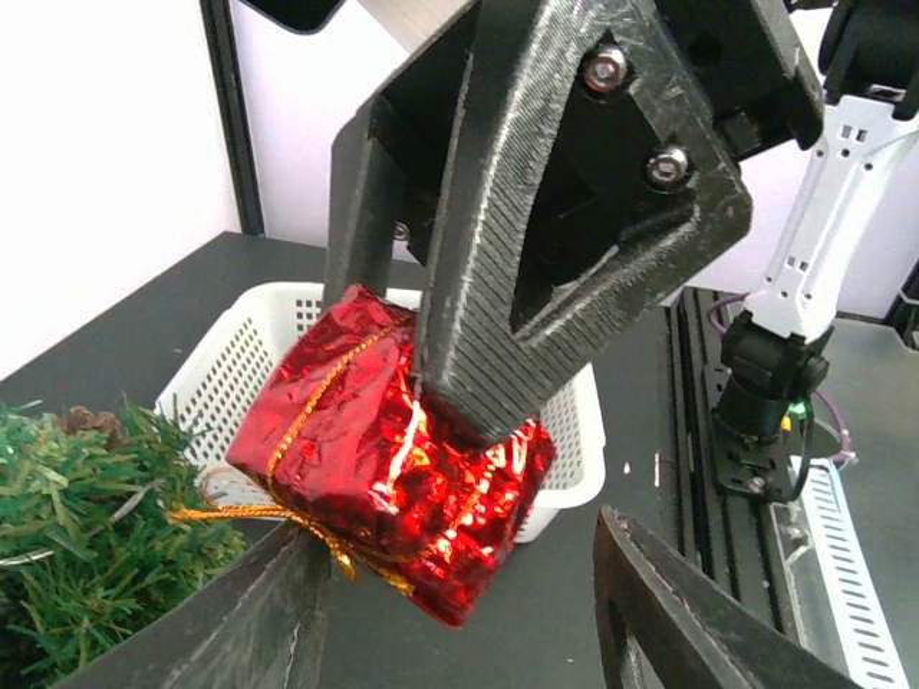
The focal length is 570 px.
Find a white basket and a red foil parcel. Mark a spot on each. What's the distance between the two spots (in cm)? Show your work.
White basket: at (211, 391), depth ≈ 49.2 cm
Red foil parcel: at (399, 491), depth ≈ 7.0 cm
Gap across the image ≈ 21.2 cm
Depth gap = 49.2 - 7.0 = 42.2 cm
Total distance = √(gap across the image² + depth gap²) = √(21.2² + 42.2²) = 47.2 cm
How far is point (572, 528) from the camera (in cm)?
49.2
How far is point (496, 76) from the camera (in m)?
0.086
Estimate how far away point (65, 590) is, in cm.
17.4
